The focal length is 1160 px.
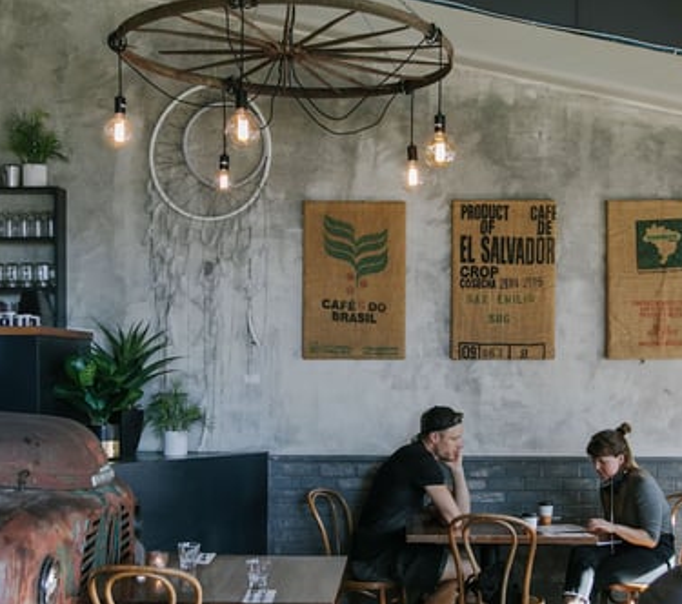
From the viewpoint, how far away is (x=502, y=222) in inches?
271

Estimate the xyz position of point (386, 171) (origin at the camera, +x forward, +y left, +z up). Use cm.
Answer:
(696, -27, 78)

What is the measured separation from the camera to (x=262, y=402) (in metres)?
6.92

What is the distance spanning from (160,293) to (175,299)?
9 cm

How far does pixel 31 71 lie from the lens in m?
6.99

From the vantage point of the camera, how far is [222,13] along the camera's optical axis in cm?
674

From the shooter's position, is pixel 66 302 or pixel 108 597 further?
pixel 66 302

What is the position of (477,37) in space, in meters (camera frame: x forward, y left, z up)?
(6.81, -0.80, 1.55)

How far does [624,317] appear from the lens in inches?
268

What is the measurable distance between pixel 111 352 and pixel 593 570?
3.03 m

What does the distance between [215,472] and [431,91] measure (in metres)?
2.58

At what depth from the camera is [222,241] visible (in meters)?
6.98

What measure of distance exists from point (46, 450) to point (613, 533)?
294 centimetres

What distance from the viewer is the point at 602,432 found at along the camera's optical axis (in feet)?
20.3

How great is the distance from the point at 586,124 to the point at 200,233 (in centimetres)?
239

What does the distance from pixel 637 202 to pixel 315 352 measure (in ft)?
6.87

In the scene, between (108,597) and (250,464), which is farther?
(250,464)

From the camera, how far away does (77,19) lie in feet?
23.0

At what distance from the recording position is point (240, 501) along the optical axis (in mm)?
6643

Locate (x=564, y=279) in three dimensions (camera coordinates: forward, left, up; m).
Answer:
(6.87, -1.33, 0.13)

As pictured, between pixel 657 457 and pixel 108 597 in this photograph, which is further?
pixel 657 457
